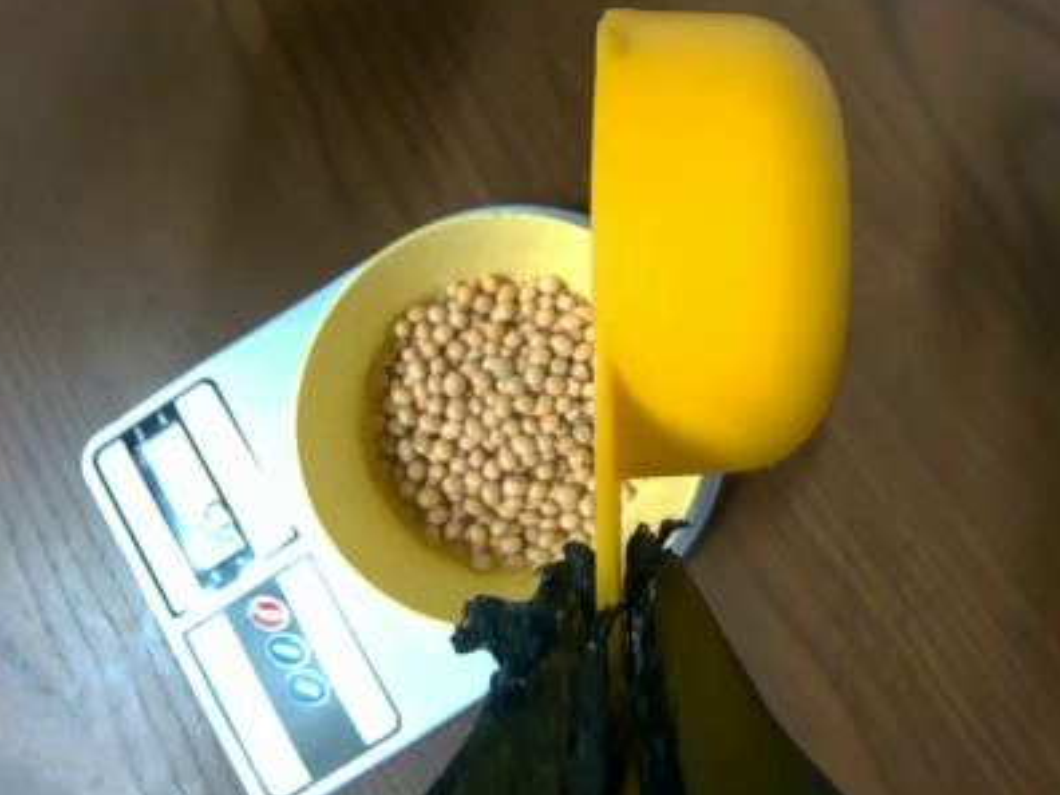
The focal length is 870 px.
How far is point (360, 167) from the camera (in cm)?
34.9
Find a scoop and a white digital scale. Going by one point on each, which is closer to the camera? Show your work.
Scoop: at (718, 151), depth ≈ 9.5 cm
White digital scale: at (325, 673), depth ≈ 29.7 cm
Comparison: 9.5 < 29.7
Closer to the camera: scoop
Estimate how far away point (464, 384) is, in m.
0.278
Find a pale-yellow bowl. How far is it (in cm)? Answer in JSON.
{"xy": [509, 242], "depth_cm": 26.9}
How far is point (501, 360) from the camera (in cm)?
27.9
